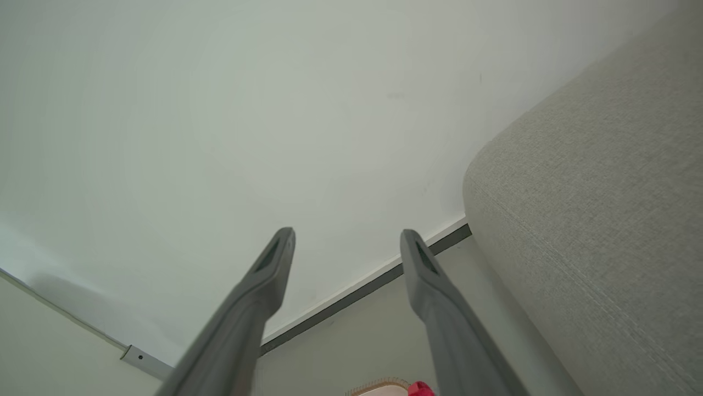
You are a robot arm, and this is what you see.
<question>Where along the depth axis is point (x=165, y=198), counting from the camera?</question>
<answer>Looks like 68.5 cm.</answer>
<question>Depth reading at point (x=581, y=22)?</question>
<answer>It's roughly 50.5 cm from the lens.</answer>
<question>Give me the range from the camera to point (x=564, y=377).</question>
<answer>It's 41.1 cm away.</answer>
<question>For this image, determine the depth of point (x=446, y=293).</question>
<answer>7.8 cm.</answer>
